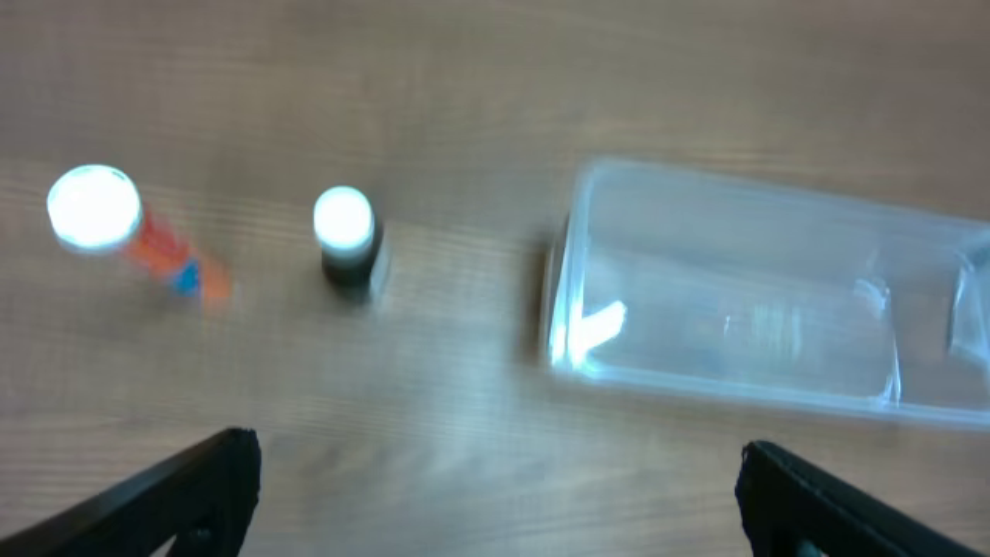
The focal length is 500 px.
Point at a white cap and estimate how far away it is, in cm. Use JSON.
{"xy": [95, 200], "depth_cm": 22.1}
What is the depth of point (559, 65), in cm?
44.7
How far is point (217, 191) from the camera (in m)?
0.367
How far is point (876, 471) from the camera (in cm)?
38.6
